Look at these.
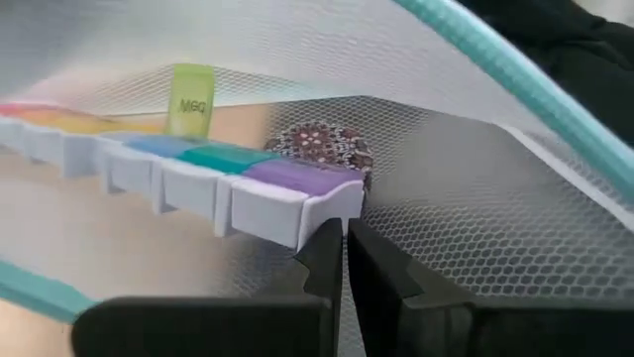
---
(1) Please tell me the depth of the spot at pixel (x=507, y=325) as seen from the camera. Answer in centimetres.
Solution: 3.4
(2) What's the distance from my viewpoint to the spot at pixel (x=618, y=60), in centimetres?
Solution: 23.6
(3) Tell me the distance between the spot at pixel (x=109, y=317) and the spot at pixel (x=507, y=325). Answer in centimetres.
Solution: 4.2
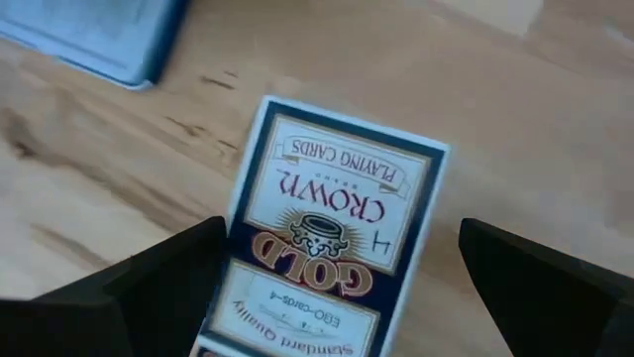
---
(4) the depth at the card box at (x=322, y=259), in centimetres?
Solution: 9.6
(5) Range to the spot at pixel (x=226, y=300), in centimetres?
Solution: 9.9
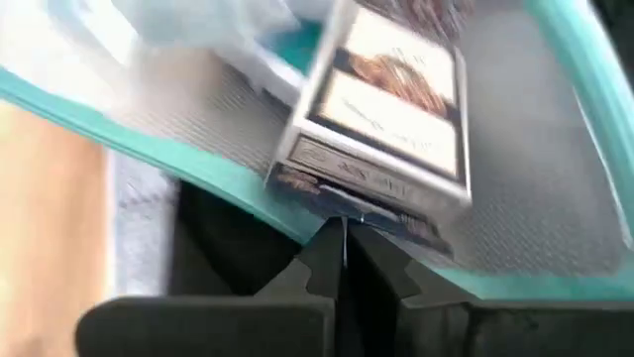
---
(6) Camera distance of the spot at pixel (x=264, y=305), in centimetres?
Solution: 3.4
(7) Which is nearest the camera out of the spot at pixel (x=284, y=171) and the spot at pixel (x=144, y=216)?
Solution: spot at pixel (x=284, y=171)
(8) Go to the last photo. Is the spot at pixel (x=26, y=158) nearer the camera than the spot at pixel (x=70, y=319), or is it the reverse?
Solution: spot at pixel (x=70, y=319)
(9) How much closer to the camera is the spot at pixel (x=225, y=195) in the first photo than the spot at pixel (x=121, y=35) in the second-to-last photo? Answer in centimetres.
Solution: 2.8
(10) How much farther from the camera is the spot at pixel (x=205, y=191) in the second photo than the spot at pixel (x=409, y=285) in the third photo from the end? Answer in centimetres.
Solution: 6.5
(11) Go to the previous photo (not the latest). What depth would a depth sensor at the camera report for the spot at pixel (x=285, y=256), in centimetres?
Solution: 9.8
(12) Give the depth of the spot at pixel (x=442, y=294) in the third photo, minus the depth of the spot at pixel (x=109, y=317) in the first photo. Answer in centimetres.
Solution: 2.6
